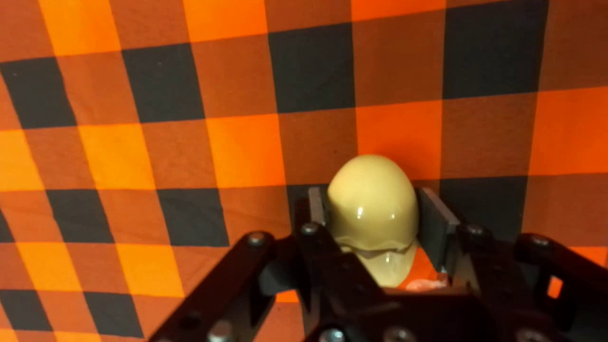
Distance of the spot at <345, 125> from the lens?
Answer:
0.181 m.
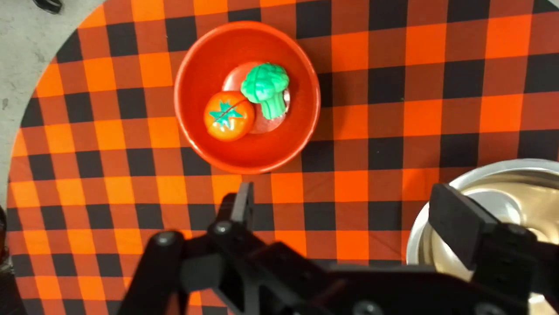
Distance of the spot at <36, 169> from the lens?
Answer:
0.486 m.
